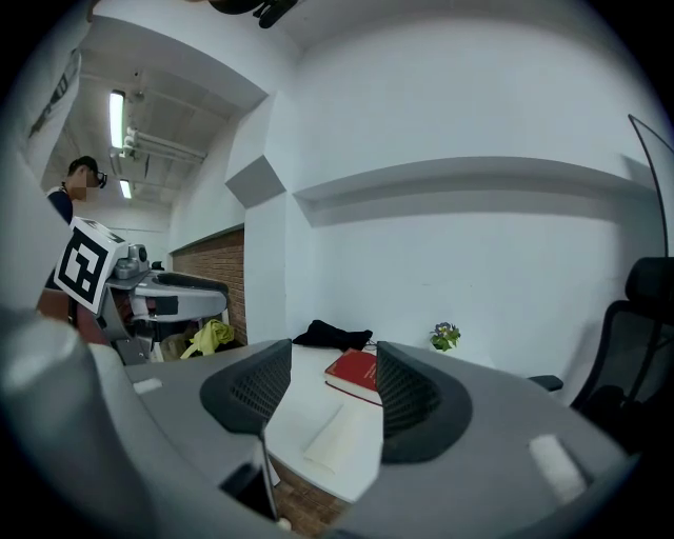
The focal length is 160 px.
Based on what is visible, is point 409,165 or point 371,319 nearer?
point 409,165

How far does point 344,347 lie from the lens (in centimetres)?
61.2

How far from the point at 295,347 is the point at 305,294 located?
275 mm

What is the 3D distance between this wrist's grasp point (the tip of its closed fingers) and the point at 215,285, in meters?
0.180

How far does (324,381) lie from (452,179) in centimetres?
84.7

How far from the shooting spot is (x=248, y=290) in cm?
86.9

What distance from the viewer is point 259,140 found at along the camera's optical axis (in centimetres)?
58.6

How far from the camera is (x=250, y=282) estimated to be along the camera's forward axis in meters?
0.851

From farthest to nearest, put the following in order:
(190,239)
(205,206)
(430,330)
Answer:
(190,239) → (205,206) → (430,330)

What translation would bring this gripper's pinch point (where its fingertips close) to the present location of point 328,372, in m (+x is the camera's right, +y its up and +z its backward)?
(-0.016, -0.252, -0.304)

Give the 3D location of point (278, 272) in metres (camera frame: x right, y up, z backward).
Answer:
(-0.269, -0.026, -0.719)

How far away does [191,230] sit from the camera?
1.826m

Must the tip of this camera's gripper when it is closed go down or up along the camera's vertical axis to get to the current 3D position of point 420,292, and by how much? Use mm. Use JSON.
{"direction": "down", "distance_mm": 48}

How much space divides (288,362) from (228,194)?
1.566 metres

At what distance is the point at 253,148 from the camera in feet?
1.987

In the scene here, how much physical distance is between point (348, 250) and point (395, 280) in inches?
10.05

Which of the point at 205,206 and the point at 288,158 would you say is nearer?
the point at 288,158

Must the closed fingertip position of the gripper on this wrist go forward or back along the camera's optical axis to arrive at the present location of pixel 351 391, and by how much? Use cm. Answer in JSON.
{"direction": "forward", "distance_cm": 26.4}

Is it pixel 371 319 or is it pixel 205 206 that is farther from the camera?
pixel 205 206

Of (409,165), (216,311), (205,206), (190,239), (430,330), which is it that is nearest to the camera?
(216,311)

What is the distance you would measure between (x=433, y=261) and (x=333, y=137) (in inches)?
26.34

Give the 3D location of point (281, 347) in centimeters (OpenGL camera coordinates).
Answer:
(-3.2, -4.9, -8.6)

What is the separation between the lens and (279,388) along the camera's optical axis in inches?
3.15

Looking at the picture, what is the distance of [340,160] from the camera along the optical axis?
569 mm

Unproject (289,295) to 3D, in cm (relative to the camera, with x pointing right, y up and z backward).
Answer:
(-21.7, -13.3, -71.2)

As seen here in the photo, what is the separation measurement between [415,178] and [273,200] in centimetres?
65.8

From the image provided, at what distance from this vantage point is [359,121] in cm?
51.9
